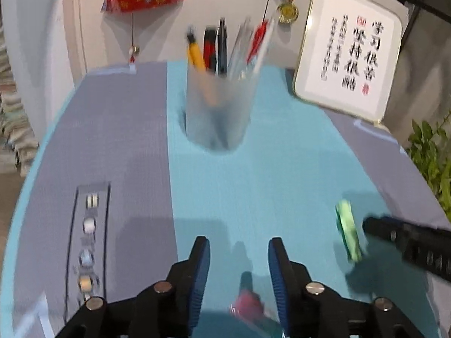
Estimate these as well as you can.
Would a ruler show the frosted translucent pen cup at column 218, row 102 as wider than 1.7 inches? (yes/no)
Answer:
yes
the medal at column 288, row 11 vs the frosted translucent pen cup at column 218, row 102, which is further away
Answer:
the medal
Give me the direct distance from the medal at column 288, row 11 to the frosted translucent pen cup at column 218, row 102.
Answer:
about 52.0 centimetres
